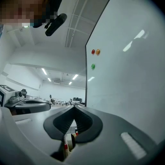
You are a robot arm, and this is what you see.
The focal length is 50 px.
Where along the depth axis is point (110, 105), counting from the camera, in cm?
Around 13.2 cm.
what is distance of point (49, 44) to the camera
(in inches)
Around 64.1 in.
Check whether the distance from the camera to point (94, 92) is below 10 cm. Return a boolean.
False
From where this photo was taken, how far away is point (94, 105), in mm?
Around 207 mm.
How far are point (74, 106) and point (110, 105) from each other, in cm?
Around 10.9 cm.
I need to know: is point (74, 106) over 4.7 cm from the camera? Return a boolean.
True
